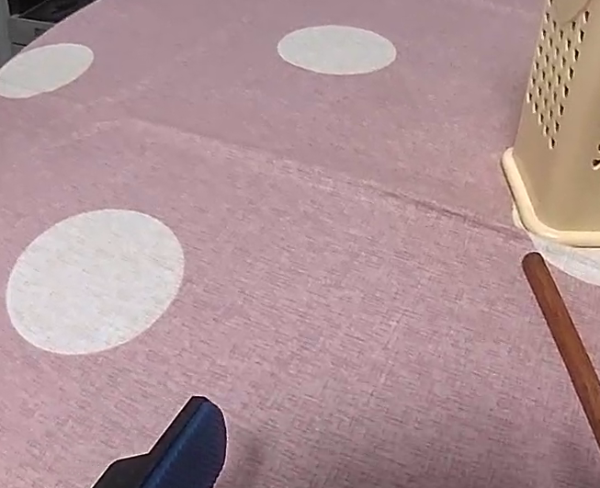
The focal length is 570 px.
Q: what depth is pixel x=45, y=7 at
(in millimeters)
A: 830
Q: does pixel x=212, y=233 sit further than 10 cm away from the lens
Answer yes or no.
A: yes
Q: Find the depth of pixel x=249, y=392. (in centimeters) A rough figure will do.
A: 16
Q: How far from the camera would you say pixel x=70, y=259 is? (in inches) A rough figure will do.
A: 8
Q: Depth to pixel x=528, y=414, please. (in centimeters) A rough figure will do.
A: 15
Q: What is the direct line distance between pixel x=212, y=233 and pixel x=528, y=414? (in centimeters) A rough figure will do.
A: 13
